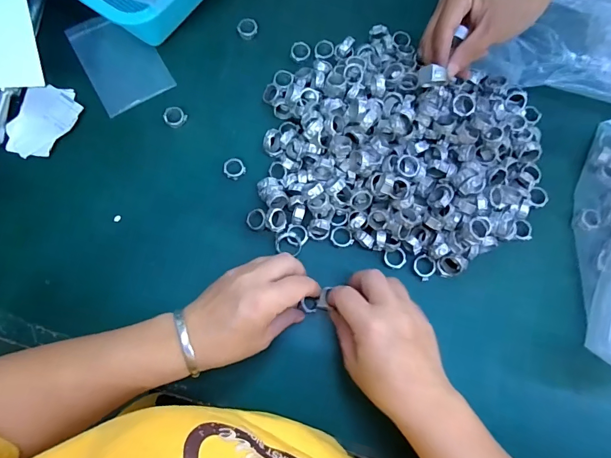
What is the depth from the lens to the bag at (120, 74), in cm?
42.1
